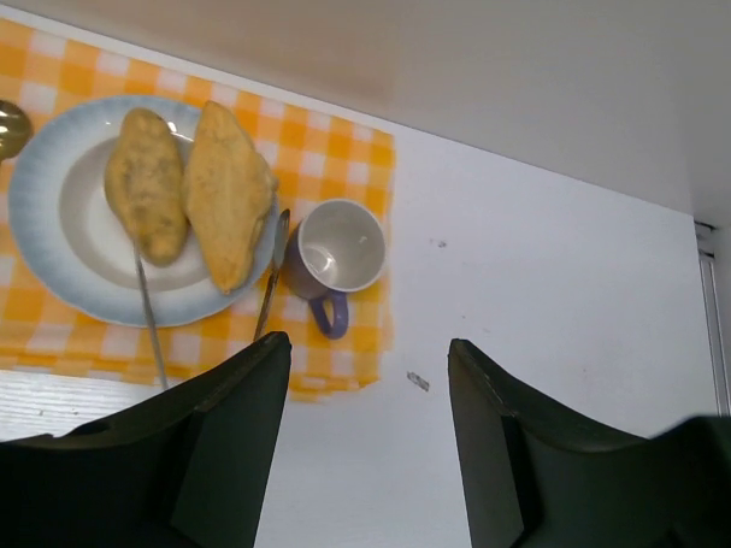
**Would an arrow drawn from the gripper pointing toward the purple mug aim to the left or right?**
left

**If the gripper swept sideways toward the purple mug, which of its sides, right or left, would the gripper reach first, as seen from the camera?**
right

